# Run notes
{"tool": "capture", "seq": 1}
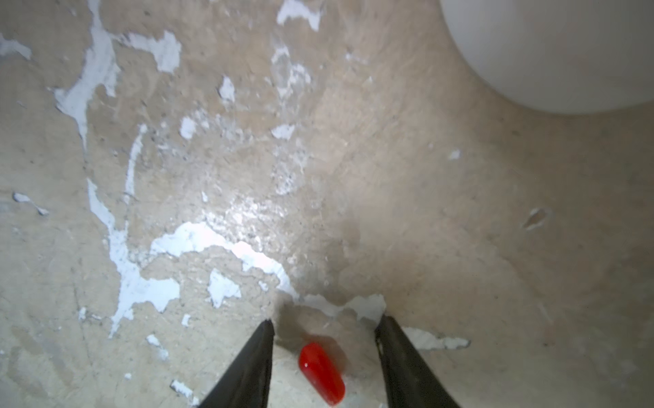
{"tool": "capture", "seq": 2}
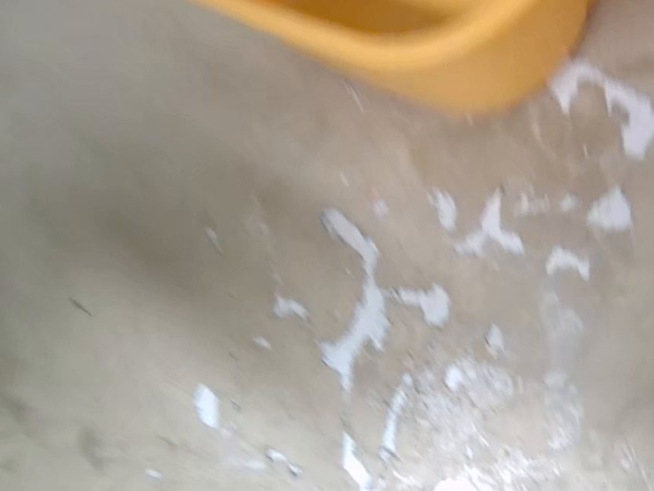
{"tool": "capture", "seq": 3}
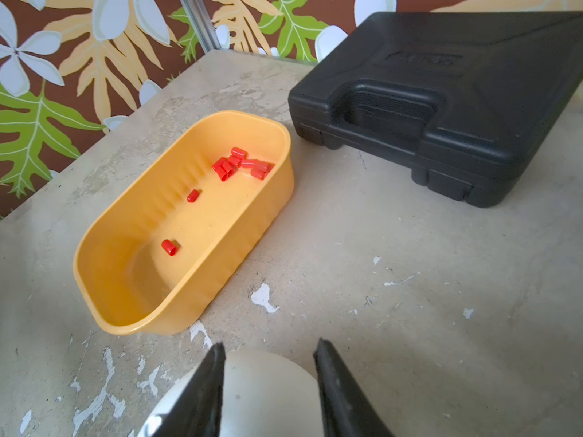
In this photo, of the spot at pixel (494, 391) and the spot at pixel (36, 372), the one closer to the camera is the spot at pixel (494, 391).
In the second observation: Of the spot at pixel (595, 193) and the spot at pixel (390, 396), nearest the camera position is the spot at pixel (595, 193).
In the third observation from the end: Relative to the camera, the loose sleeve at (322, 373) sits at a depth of 9.5 cm.
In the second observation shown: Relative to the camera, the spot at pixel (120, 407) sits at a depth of 28.4 cm.
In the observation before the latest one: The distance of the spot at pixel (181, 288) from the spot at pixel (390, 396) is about 11.8 cm.
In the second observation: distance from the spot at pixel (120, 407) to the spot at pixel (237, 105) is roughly 14.6 cm
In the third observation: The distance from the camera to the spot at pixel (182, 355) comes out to 22.7 cm.
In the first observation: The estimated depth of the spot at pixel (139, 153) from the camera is 9.6 cm.
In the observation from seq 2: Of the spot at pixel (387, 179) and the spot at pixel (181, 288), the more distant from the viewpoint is the spot at pixel (181, 288).
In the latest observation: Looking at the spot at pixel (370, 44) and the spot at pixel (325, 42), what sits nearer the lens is the spot at pixel (370, 44).
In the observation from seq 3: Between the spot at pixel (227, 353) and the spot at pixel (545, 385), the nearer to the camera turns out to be the spot at pixel (227, 353).
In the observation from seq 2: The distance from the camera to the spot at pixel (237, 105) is 27.0 cm.
